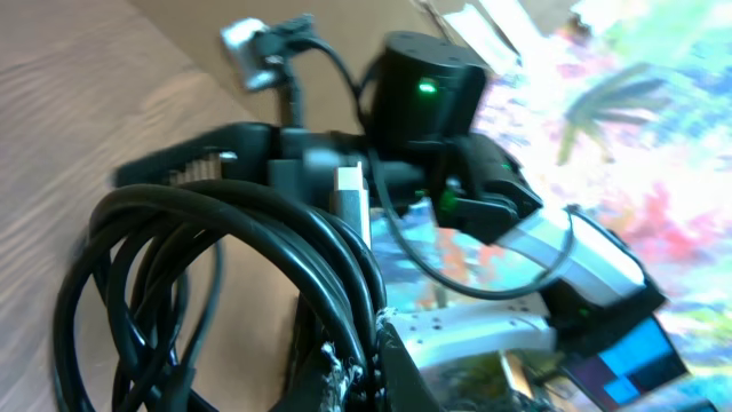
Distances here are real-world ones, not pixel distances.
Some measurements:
The direct distance between the point at (129, 215) and the point at (63, 25) works out to 64.2 cm.
The point at (263, 353) has a depth from the camera of 52.0 cm.
As far as I can tell, the point at (63, 25) is 54.7 cm from the camera.
The point at (33, 266) is at a depth of 35.6 cm.
The real-world distance between the point at (33, 266) and the point at (445, 353) is approximately 43.5 cm.
The point at (129, 215) sits 10.7 cm from the camera.
As the crow flies, the point at (355, 295) to the point at (263, 353) is 48.9 cm.
Comparing how far the point at (355, 295) and the point at (535, 345) are from the camera, the nearer is the point at (355, 295).
